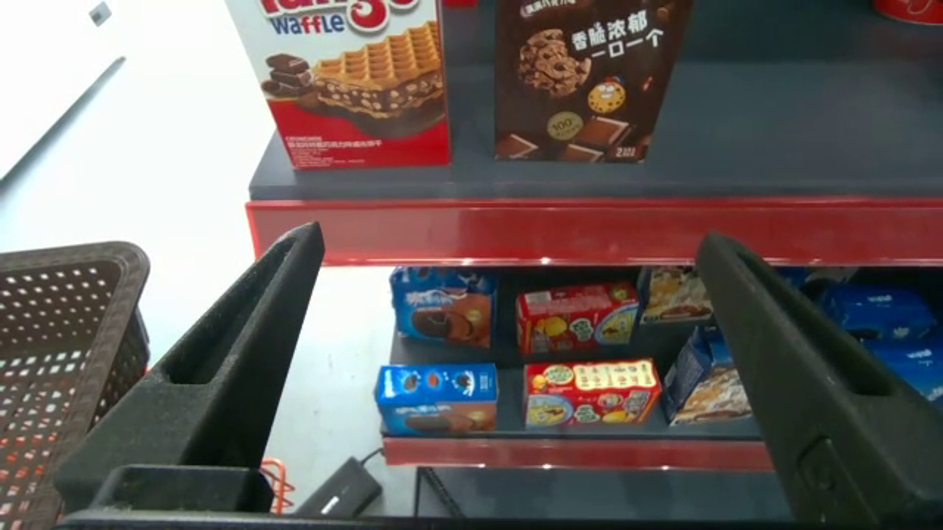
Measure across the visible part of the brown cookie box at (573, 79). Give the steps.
Physical size ≈ 9.1 cm
Endpoints: (495, 79), (668, 81)
Apparent size = √((668 − 495)² + (81 − 79)²) = 173 px
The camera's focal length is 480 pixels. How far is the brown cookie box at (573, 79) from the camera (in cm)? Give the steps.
Depth = focal length × physical size / apparent size = 480 × 9.1 / 173 = 25.2 cm
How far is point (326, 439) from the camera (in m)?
1.196
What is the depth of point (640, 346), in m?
0.675
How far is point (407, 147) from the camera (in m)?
0.292
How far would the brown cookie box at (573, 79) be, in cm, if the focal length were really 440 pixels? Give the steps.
Depth = focal length × physical size / apparent size = 440 × 9.1 / 173 = 23.1 cm
